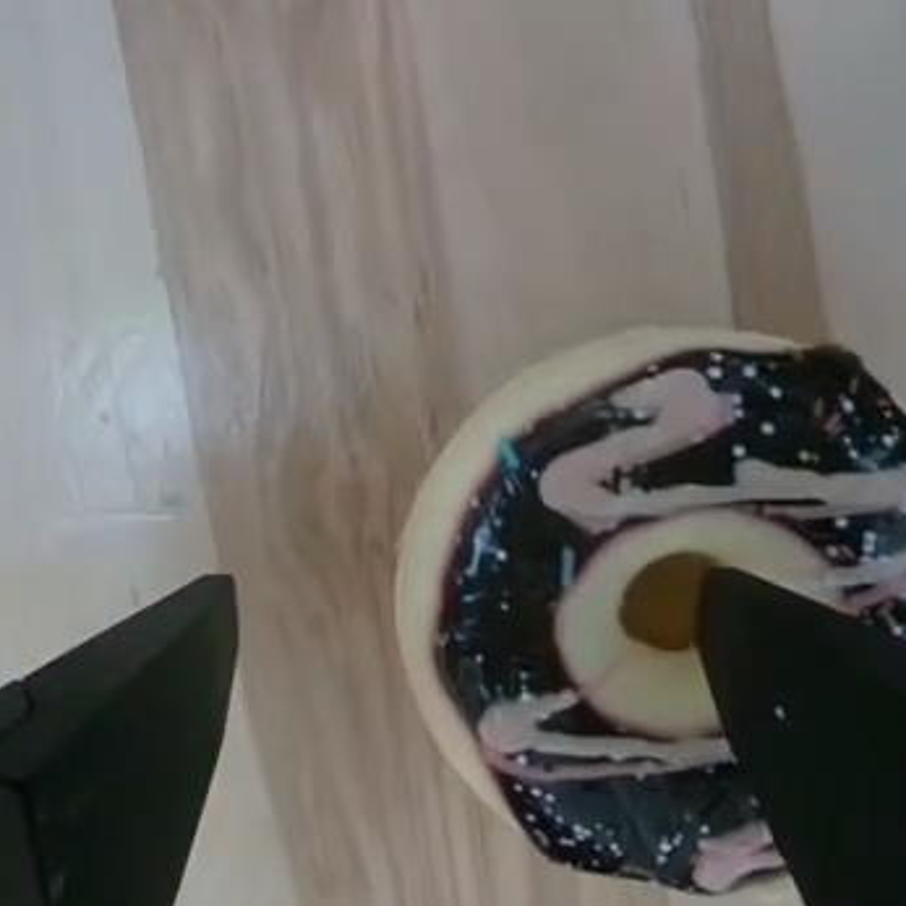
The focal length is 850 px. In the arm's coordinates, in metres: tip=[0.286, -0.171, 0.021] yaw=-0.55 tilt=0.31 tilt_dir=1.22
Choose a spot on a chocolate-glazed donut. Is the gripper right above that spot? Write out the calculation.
Chocolate-glazed donut: pixel (609, 502)
Where the gripper would land: (479, 599)
Error right in the image: about 0.016 m
Error up in the image: about 0.014 m
Image right, in the arm's axes = (cos(yaw), sin(yaw)) = (cos(-0.55), sin(-0.55)) = (0.853, -0.523)
Image up, in the arm's axes = (-sin(yaw), cos(yaw)) = (0.523, 0.853)
Move = error right * image right + error up * image up = 0.016 * (0.853, -0.523) + 0.014 * (0.523, 0.853) = (0.021, 0.004) m
Target = tip + move = (0.286, -0.171) + (0.021, 0.004) = (0.307, -0.167) m
Length of the move = sqrt(0.021^2 + 0.004^2) = 0.021 m
Lined up (within 0.02 m)? 0.021 >= 0.02, so no
